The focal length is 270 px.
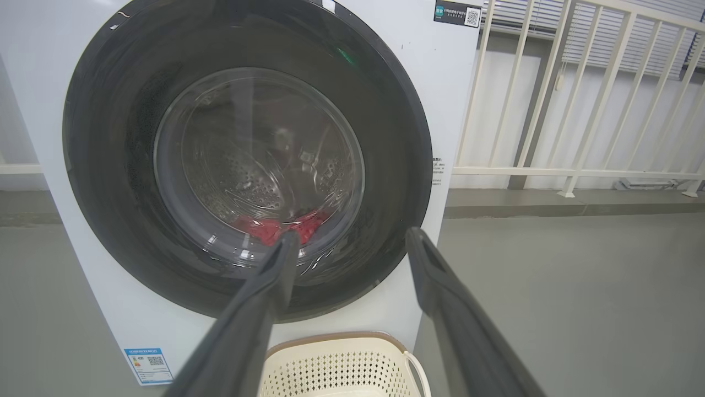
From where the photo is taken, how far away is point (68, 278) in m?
0.848

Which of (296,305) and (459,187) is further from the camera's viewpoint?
(459,187)

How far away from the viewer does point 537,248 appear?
1.182m

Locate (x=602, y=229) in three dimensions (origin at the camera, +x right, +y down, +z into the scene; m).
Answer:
(1.315, 0.085, 1.373)

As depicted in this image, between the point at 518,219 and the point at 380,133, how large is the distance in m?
1.398

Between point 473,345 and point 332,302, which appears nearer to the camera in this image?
point 473,345

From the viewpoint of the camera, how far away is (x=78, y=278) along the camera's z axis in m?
0.846

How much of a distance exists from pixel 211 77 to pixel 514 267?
115.3 cm

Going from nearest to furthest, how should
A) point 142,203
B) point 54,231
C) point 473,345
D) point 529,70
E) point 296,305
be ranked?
point 473,345 < point 142,203 < point 296,305 < point 54,231 < point 529,70

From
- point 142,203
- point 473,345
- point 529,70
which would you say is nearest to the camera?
point 473,345

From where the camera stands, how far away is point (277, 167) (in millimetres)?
457

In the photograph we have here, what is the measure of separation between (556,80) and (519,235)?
0.877 metres

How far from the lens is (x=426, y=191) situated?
394mm

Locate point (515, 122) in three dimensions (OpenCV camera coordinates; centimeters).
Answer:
(96.3, -53.7, 157.2)

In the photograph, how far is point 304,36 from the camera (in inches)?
11.99

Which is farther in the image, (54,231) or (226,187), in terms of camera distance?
(54,231)

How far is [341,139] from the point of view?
1.348 feet

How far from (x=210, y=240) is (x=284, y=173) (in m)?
0.164

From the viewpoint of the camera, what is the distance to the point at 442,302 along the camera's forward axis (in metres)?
0.072

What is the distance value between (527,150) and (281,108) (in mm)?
1665

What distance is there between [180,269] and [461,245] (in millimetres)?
1074

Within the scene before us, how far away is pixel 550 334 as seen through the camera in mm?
749

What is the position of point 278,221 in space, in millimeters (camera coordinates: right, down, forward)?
(-139, 18, 510)
